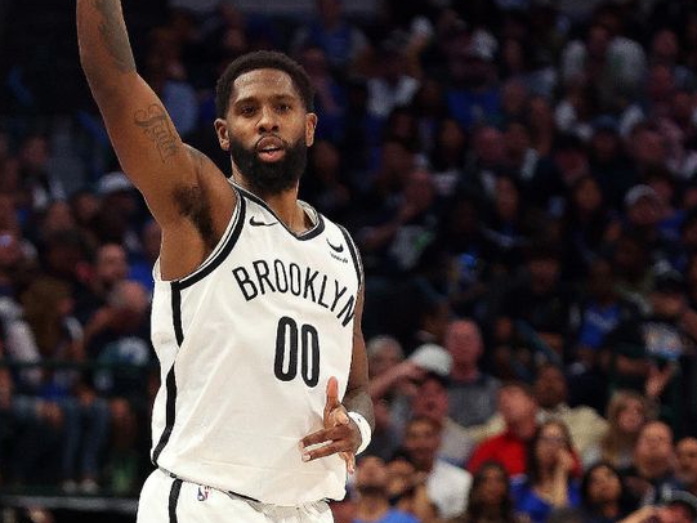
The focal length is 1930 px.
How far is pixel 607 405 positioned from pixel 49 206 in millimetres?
4357

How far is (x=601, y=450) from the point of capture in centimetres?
1181

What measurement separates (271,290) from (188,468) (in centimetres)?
54

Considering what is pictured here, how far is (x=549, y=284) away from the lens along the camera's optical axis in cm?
1346

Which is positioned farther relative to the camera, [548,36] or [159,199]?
[548,36]

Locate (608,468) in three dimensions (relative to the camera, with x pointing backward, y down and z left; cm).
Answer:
(-1108, 118, -149)

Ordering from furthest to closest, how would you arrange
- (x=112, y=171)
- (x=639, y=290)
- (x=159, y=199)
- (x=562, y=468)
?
(x=112, y=171) > (x=639, y=290) > (x=562, y=468) > (x=159, y=199)

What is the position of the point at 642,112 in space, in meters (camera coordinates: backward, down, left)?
(-16.30, -1.25, -2.47)

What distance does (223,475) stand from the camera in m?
5.24

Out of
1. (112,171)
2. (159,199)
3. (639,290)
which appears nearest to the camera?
(159,199)

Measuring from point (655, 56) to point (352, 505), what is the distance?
7.12m

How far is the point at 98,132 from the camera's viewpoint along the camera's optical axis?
16596 millimetres

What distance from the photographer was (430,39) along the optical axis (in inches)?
678

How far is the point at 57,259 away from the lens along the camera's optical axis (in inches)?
514

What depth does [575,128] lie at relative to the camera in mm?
16005

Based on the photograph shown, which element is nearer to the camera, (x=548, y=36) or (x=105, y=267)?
(x=105, y=267)

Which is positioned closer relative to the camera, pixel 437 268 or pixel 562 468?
pixel 562 468

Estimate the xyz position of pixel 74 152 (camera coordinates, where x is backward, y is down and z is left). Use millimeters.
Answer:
(-16588, -941, 2370)

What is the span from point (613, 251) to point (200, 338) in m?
8.84

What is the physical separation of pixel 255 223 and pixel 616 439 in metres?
6.75

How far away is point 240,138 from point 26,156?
33.5 feet

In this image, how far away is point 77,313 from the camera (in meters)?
12.9

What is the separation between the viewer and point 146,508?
5.33 metres
